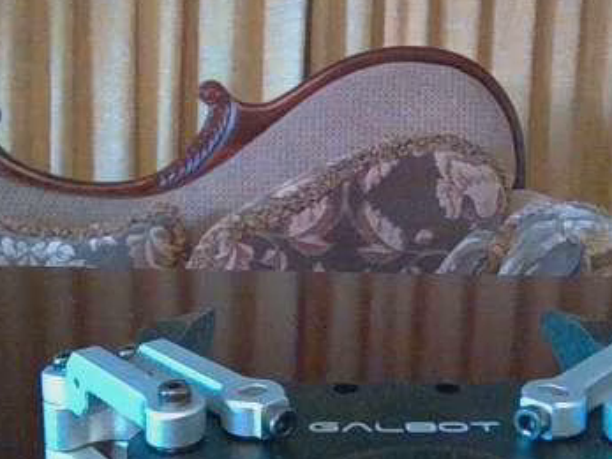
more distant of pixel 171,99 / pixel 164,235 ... Pixel 171,99.
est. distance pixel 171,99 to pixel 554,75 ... 1.3 metres.
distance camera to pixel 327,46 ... 2.2 metres.
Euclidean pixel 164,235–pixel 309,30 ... 1.0 metres.
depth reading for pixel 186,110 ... 2.3 metres.
